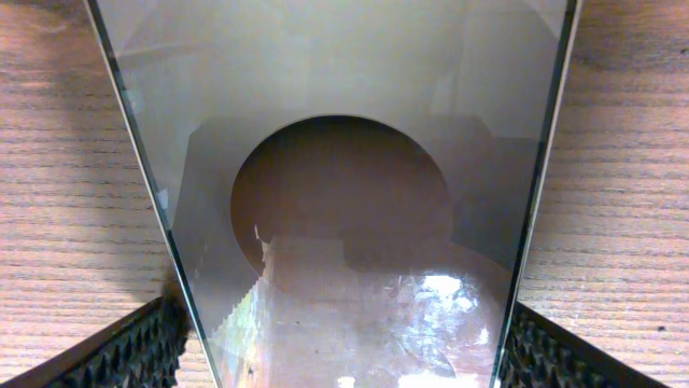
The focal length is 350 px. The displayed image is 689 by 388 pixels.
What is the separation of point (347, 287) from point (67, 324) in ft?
0.273

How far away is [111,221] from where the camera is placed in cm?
8.3

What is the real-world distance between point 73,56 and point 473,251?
9.1 cm

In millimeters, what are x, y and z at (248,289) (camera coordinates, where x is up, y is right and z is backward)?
(-23, -24, -84)

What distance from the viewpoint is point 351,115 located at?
0.065 meters

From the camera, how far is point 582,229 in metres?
0.082

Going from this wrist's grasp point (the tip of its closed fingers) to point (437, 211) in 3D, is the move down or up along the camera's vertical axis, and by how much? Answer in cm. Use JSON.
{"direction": "up", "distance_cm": 3.0}

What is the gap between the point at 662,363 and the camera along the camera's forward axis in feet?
0.332

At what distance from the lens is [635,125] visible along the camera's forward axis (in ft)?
0.232

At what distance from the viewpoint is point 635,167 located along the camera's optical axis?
75 mm

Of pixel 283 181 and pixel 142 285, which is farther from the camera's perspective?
pixel 142 285

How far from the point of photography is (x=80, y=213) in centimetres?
8.3

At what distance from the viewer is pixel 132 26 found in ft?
0.193

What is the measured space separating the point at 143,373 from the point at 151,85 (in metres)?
0.064

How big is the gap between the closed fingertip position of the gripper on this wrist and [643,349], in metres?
0.086

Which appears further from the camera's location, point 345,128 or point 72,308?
point 72,308

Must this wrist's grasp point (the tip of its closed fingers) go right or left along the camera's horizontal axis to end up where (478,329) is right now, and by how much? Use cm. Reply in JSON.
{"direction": "right", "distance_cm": 3.5}

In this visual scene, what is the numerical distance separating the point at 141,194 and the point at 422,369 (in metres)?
0.084

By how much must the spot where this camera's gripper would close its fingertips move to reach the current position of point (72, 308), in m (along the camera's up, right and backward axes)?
(0.002, -0.075, -0.001)

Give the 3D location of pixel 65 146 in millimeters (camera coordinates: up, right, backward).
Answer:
(11, -61, -75)

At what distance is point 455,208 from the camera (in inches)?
2.89

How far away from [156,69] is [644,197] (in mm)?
105

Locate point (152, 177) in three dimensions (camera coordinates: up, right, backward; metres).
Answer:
(0.004, -0.040, -0.073)

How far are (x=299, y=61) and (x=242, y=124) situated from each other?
0.016 m

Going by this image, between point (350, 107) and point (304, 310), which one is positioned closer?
point (350, 107)
